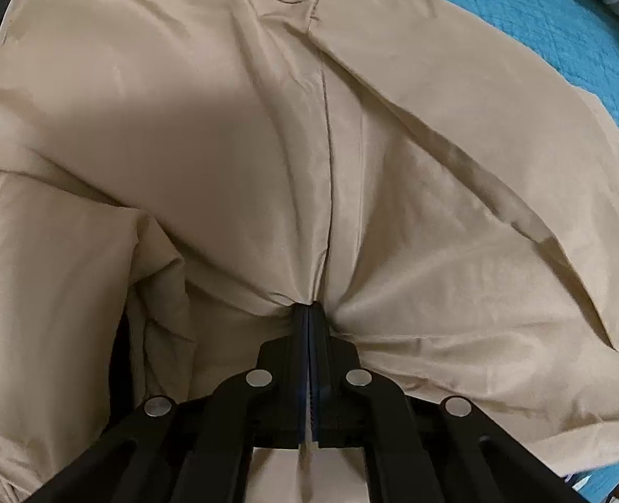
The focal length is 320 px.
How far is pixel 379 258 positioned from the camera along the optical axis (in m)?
0.112

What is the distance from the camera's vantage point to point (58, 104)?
9.7 centimetres

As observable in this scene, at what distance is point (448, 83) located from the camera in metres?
0.107

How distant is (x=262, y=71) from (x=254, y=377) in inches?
3.98

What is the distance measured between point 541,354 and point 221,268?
151 millimetres

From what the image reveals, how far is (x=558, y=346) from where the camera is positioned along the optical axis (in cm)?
12.1

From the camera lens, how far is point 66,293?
3.02 inches

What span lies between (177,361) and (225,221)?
2.26 inches

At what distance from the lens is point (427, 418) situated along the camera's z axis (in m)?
0.068

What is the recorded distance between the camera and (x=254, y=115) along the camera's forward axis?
105mm

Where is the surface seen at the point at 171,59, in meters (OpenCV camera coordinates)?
(-0.054, -0.074, 0.100)

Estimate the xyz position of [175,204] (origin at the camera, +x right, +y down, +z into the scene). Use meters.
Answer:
(-0.048, -0.016, 0.106)

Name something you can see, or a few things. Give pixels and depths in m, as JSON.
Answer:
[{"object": "large tan jacket", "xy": [211, 116], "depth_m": 0.104}]

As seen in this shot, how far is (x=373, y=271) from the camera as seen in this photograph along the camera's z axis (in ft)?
0.369

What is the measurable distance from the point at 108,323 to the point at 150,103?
0.082 m
